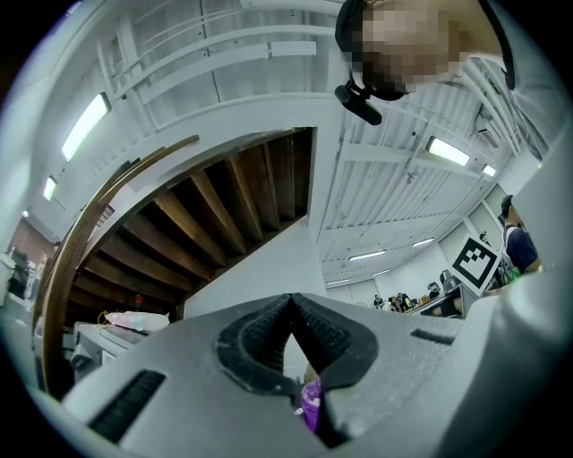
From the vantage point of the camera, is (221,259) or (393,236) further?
(393,236)

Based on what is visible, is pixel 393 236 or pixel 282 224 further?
pixel 393 236

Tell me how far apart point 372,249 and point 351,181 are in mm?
3004

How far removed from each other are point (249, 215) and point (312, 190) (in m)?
0.780

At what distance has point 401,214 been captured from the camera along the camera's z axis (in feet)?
8.398

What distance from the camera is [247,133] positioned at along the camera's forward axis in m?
0.927

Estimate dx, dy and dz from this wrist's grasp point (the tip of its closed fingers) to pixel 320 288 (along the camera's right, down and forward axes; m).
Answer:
(0.411, 0.713, 1.480)

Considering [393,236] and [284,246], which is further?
[393,236]

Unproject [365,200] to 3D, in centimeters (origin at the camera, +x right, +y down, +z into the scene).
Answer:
(134.8, -46.9, 212.0)

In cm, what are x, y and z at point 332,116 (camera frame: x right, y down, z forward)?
(36.0, -89.3, 87.1)

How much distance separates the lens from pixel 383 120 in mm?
1051

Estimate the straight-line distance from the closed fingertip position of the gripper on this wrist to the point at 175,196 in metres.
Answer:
1.116

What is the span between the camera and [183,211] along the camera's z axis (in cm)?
88.5

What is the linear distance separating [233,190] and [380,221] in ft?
9.952

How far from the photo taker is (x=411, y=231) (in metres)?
3.271

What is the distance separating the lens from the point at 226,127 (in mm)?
856

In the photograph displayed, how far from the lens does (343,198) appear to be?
6.656ft

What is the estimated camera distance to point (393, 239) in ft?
11.611

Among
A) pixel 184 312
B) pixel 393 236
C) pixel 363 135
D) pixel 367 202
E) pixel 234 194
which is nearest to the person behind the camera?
pixel 234 194

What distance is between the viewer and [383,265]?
17.338 feet

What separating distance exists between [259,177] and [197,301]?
5.640 ft

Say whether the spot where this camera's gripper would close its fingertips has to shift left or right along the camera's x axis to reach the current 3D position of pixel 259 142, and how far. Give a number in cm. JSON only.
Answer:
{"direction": "left", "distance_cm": 21.2}

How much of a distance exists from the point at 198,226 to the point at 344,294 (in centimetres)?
719.1

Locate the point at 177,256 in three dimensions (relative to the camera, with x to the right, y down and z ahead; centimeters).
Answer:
(-101.3, 26.3, 103.0)

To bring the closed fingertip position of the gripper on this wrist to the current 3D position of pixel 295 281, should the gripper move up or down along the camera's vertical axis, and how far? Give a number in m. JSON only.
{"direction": "down", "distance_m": 0.617}

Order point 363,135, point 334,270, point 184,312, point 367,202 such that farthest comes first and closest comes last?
point 334,270, point 367,202, point 184,312, point 363,135

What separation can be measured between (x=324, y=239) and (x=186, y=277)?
2.664 m
